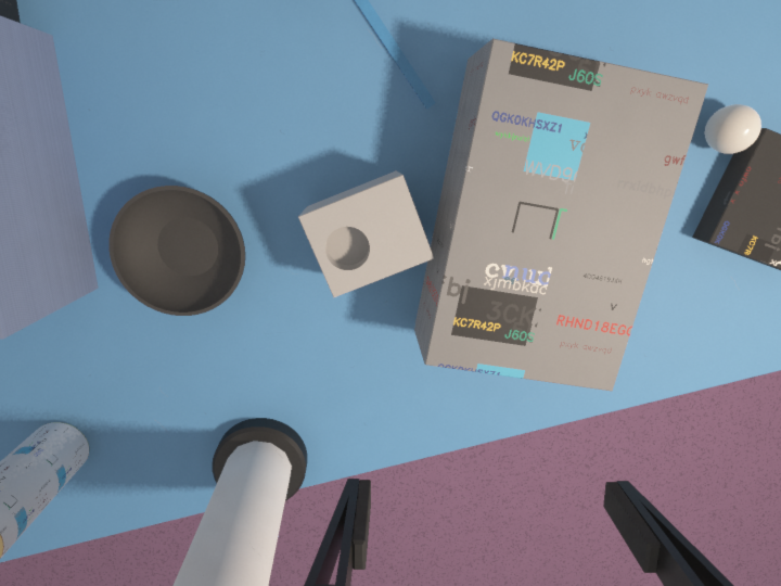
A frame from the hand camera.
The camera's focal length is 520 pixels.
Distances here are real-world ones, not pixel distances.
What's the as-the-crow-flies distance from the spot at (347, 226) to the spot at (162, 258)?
18.3 centimetres
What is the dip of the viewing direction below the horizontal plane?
74°
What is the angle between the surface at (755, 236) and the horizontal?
0°
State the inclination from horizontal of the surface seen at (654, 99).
0°
